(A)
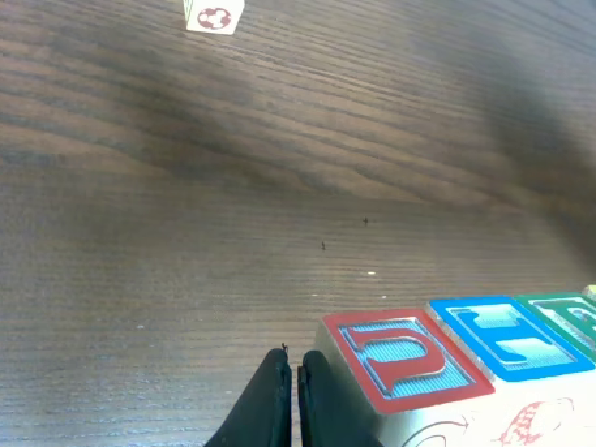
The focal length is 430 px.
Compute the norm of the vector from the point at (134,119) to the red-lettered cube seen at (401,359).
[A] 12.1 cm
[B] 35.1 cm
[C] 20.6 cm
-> [C] 20.6 cm
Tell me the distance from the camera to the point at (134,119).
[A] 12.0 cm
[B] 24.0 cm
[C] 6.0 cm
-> [B] 24.0 cm
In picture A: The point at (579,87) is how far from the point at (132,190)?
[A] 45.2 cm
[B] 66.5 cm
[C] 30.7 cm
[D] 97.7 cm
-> [A] 45.2 cm
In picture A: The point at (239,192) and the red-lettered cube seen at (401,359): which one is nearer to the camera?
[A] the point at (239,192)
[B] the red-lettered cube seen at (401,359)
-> [B] the red-lettered cube seen at (401,359)
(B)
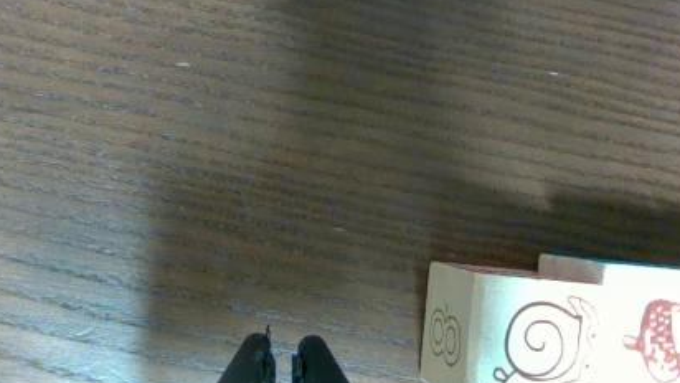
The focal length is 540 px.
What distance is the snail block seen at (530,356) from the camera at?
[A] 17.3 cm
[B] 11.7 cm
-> [B] 11.7 cm
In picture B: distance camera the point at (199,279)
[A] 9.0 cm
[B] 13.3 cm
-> [B] 13.3 cm
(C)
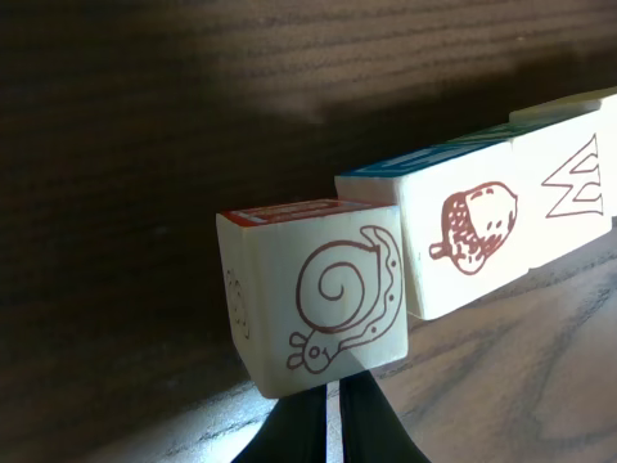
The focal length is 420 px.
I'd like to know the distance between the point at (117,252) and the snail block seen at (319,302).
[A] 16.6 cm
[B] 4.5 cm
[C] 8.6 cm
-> [B] 4.5 cm
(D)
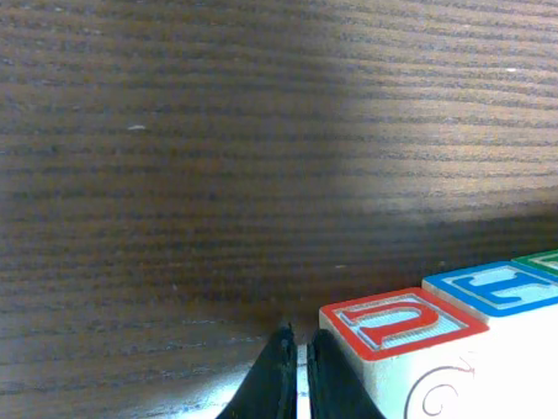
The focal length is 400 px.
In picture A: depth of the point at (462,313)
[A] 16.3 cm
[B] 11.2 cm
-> [B] 11.2 cm
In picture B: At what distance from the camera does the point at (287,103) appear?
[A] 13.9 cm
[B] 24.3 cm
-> [A] 13.9 cm
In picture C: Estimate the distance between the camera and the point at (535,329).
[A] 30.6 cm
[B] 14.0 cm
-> [B] 14.0 cm
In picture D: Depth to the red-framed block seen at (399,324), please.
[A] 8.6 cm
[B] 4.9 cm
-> [A] 8.6 cm
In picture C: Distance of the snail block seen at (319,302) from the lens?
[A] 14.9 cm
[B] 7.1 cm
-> [B] 7.1 cm
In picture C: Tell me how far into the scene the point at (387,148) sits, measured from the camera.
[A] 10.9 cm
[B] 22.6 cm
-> [A] 10.9 cm
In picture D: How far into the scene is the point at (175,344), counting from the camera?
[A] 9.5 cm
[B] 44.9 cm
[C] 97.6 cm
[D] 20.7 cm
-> [A] 9.5 cm
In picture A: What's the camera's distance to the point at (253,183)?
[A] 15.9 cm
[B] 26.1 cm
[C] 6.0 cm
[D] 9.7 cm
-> [B] 26.1 cm
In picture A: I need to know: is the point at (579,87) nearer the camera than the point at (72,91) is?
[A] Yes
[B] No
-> [B] No
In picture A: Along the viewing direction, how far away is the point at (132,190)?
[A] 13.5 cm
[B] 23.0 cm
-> [B] 23.0 cm
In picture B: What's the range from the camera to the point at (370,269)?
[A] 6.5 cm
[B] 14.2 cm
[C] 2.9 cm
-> [B] 14.2 cm
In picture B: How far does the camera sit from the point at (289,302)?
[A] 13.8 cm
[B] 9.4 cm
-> [A] 13.8 cm
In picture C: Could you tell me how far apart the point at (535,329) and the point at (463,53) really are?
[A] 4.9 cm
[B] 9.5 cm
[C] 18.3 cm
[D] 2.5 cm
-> [B] 9.5 cm
